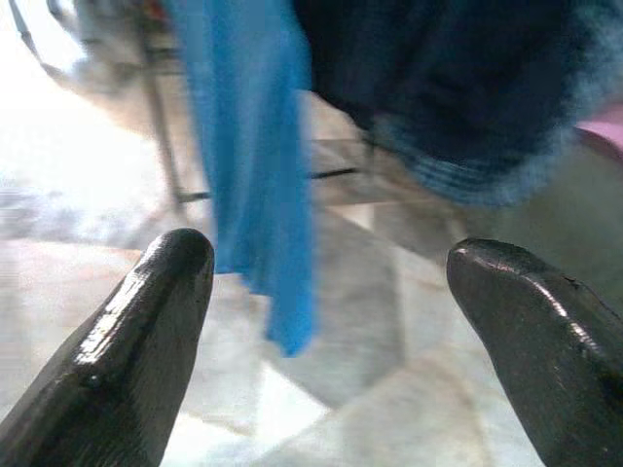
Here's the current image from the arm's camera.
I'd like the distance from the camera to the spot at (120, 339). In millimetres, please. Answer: around 60 mm
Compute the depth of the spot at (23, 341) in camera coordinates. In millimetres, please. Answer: around 785 mm
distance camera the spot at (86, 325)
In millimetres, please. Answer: around 64 mm
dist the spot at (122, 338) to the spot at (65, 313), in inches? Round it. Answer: around 36 in
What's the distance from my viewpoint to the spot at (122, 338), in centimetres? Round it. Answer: around 6 cm
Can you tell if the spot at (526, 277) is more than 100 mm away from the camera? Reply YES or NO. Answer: NO
